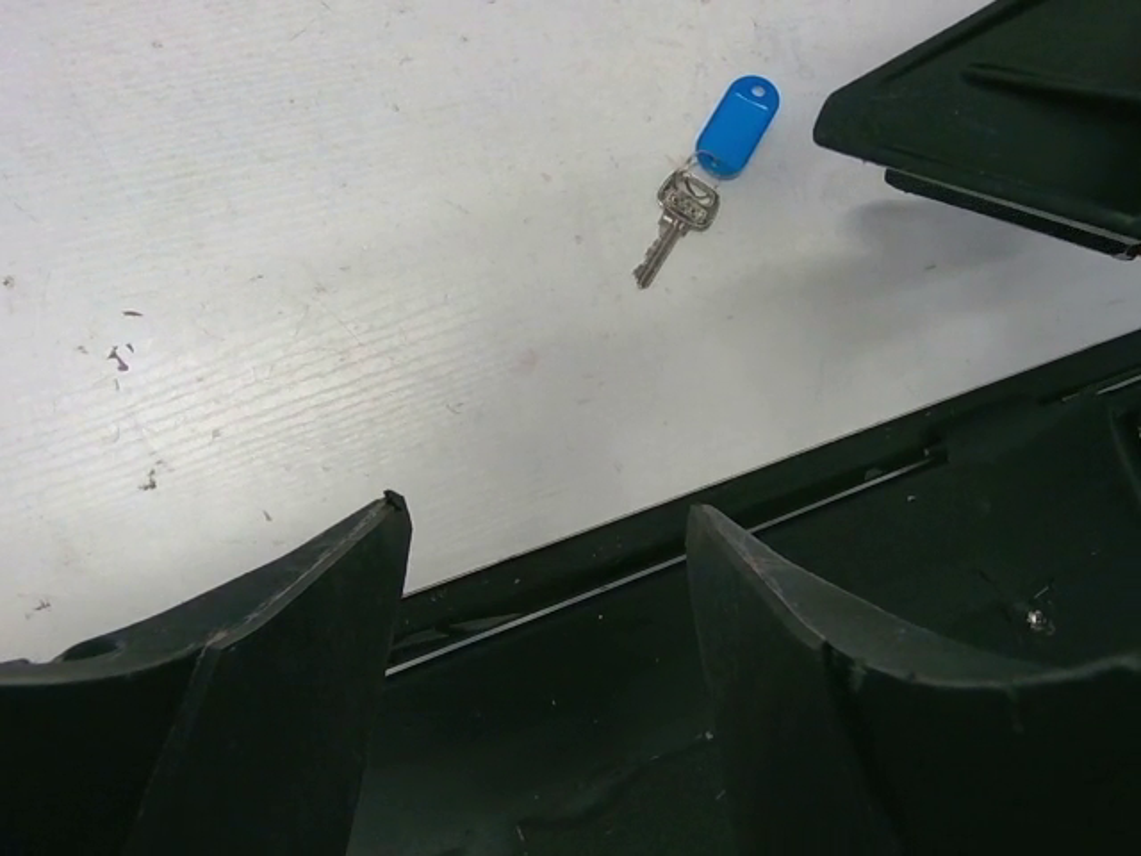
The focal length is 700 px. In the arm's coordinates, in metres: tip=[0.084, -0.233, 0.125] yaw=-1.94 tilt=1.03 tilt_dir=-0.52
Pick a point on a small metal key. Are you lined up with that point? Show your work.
Small metal key: at (687, 200)
Where the gripper would land if lowered vertically: (483, 518)
Gap right in the image: about 0.078 m
Gap up in the image: about 0.129 m
Image right, in the arm's axes = (cos(yaw), sin(yaw)) = (cos(-1.94), sin(-1.94)) = (-0.361, -0.933)
Image up, in the arm's axes = (-sin(yaw), cos(yaw)) = (0.933, -0.361)
Move = gap right * image right + gap up * image up = 0.078 * (-0.361, -0.933) + 0.129 * (0.933, -0.361) = (0.092, -0.119) m
New position = tip + move = (0.084, -0.233) + (0.092, -0.119) = (0.176, -0.352) m
Distance to move = sqrt(0.092^2 + (-0.119)^2) = 0.150 m
Lined up (within 0.02 m)? 0.150 >= 0.02, so no
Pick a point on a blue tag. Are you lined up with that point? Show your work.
Blue tag: at (742, 116)
Where the gripper would land if lowered vertically: (483, 518)
Gap right in the image: about 0.100 m
Gap up in the image: about 0.164 m
Image right, in the arm's axes = (cos(yaw), sin(yaw)) = (cos(-1.94), sin(-1.94)) = (-0.361, -0.933)
Image up, in the arm's axes = (-sin(yaw), cos(yaw)) = (0.933, -0.361)
Move = gap right * image right + gap up * image up = 0.100 * (-0.361, -0.933) + 0.164 * (0.933, -0.361) = (0.117, -0.153) m
New position = tip + move = (0.084, -0.233) + (0.117, -0.153) = (0.201, -0.386) m
Distance to move = sqrt(0.117^2 + (-0.153)^2) = 0.193 m
Lined up (within 0.02 m)? 0.193 >= 0.02, so no
